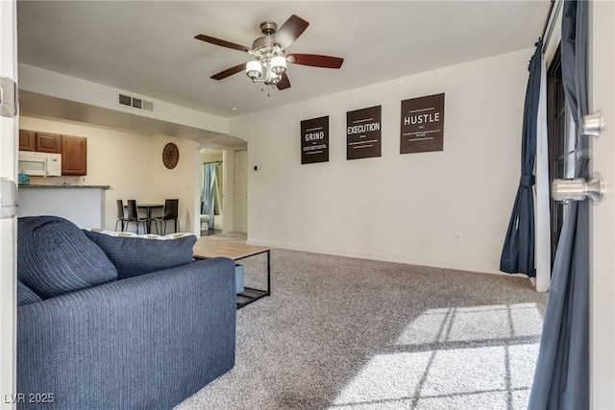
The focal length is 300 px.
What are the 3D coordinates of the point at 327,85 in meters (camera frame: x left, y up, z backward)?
(-0.28, 1.71, -4.27)

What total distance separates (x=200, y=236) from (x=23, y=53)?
439 centimetres

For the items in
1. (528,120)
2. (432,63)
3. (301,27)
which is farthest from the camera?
(432,63)

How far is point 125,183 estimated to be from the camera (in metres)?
7.08

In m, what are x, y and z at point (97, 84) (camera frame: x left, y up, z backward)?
(2.84, 1.64, -4.02)

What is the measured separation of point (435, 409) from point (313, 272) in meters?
2.34

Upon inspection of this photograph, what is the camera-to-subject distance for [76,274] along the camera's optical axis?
1.09 m

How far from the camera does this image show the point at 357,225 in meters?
4.41

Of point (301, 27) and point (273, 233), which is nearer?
point (301, 27)

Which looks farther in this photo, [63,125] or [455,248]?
[63,125]

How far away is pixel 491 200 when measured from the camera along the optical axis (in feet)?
11.3

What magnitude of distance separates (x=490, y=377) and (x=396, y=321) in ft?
2.41

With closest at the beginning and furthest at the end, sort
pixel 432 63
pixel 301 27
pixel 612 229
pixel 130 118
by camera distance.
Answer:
pixel 612 229
pixel 301 27
pixel 432 63
pixel 130 118

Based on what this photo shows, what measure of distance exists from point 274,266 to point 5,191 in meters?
3.53

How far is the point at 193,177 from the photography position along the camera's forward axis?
6672mm

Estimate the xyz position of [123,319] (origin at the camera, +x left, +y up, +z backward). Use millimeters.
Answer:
(672, -418, -1085)

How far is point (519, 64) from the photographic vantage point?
3258 mm

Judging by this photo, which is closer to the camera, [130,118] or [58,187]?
[58,187]

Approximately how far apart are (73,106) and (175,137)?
264 cm

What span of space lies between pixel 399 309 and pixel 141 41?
11.5ft

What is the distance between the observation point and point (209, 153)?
28.7 feet

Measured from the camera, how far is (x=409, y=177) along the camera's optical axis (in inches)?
156

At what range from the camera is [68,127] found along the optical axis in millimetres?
6258
